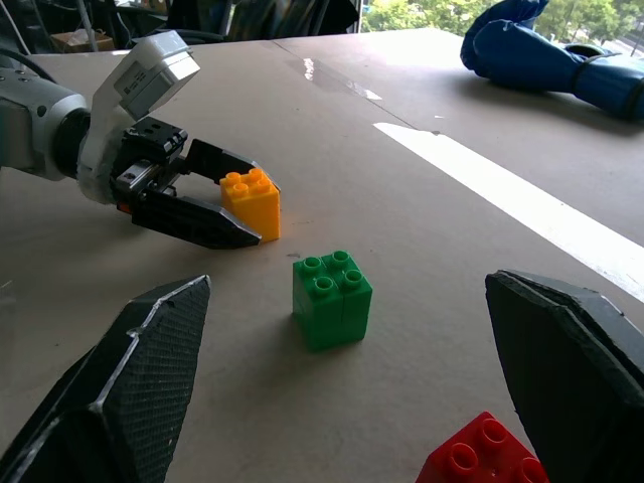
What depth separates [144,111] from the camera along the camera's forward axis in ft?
0.771

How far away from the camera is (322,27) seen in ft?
3.362

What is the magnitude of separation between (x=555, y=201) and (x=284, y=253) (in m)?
0.226

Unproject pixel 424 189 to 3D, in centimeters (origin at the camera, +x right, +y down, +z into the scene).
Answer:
(8.9, -4.3, 33.2)

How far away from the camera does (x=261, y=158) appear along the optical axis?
0.364 metres

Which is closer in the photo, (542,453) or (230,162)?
(542,453)

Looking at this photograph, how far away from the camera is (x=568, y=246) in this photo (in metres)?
0.278

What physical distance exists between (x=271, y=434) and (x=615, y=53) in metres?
0.612

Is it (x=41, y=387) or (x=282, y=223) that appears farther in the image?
(x=282, y=223)

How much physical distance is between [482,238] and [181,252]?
204 mm

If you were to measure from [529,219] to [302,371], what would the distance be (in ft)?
0.702

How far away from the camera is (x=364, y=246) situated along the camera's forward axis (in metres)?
0.270

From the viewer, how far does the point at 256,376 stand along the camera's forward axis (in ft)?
0.627

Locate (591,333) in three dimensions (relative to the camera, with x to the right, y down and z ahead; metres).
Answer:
(0.046, 0.015, 0.067)

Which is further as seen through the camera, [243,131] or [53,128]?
[243,131]

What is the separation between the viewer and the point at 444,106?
495 mm

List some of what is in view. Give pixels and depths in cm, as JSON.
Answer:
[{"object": "green cube", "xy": [333, 296], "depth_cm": 18.6}, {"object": "red cube", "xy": [481, 457], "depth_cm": 12.5}]

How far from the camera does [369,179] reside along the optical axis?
0.341 metres
